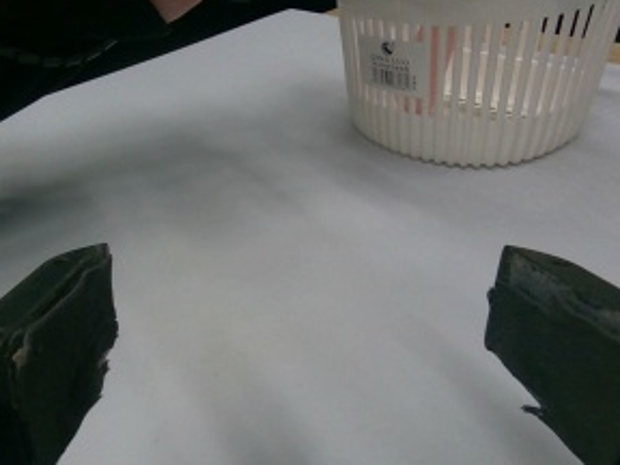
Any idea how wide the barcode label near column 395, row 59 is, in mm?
26 mm.

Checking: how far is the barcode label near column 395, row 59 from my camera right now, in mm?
257 mm.

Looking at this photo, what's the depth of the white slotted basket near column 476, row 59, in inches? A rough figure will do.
9 in.

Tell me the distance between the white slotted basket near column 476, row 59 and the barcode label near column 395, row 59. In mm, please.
43 mm.

